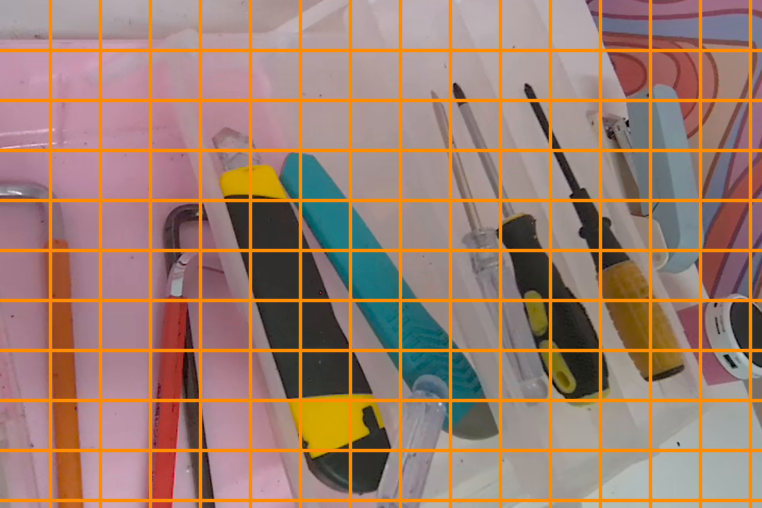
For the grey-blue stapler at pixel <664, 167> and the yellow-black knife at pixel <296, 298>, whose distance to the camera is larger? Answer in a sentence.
For the grey-blue stapler at pixel <664, 167> versus the yellow-black knife at pixel <296, 298>, the deeper object is the grey-blue stapler.
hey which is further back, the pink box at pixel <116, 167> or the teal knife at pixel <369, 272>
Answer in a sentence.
Seen from the camera, of the pink box at pixel <116, 167> and the teal knife at pixel <369, 272> the further one is the pink box.
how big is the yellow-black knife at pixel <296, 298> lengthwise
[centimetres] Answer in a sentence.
Lengthwise, the yellow-black knife at pixel <296, 298> comes in at around 16.3 centimetres.
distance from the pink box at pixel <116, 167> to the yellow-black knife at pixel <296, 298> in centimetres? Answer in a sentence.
As the crow flies, the pink box at pixel <116, 167> to the yellow-black knife at pixel <296, 298> is 14.7 centimetres.
